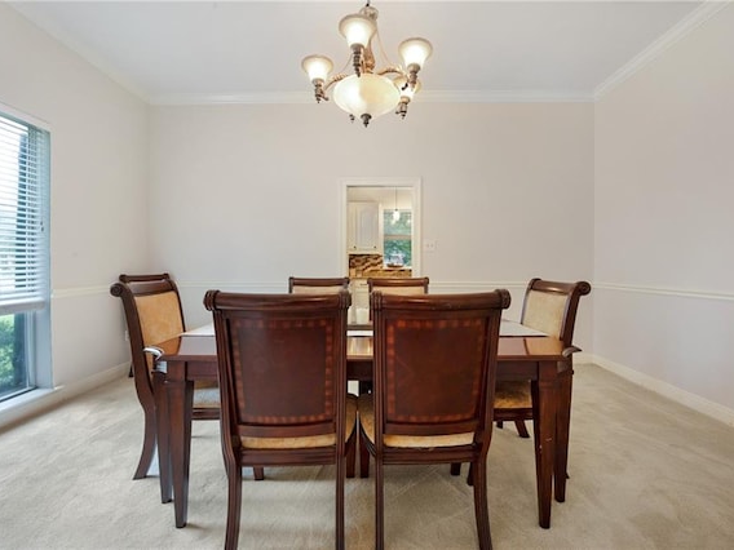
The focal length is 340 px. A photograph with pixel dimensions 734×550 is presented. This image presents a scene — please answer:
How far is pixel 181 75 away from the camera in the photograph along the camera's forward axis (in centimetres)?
324

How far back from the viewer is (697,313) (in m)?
2.51

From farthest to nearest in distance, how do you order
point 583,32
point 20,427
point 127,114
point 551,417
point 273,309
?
point 127,114 > point 583,32 > point 20,427 > point 551,417 > point 273,309

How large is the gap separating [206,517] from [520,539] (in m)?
1.29

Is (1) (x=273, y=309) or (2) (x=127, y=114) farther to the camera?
(2) (x=127, y=114)

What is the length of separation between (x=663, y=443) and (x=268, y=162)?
3.94 m

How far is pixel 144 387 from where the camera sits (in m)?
1.60

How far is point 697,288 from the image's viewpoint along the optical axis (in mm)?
2502

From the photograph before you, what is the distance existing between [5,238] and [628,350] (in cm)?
505

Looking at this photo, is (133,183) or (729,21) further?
(133,183)

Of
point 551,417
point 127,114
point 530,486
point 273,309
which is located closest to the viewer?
point 273,309

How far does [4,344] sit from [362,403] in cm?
267

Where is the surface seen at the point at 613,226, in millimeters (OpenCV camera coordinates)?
(2426, -478, 3369)

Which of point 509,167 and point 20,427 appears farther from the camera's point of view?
point 509,167

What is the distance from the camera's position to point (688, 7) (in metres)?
2.39

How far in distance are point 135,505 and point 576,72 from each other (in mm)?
4511

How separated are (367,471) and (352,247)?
4.46m

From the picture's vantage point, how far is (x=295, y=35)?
105 inches

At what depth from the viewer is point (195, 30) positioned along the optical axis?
2.60m

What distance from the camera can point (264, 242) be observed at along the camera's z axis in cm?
369

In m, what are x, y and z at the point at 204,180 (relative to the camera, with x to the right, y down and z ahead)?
(-1.74, -1.02, 3.67)

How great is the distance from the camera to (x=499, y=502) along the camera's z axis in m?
1.55

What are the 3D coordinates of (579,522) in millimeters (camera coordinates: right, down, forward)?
(883, 1028, 1421)
